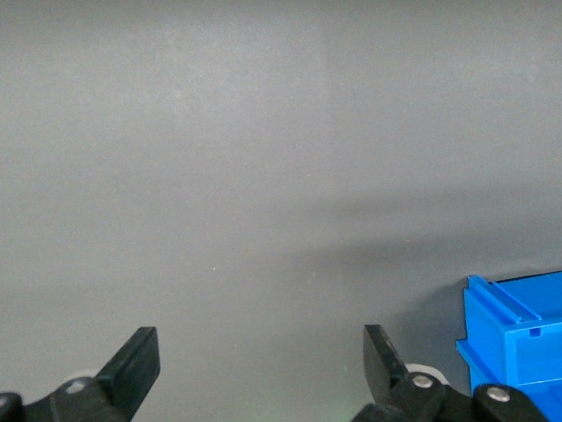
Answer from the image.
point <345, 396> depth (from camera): 61.7 centimetres
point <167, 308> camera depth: 58.4 centimetres
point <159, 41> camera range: 48.9 centimetres
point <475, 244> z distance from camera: 54.5 centimetres
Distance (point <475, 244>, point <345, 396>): 34.6 centimetres
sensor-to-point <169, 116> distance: 51.3 centimetres
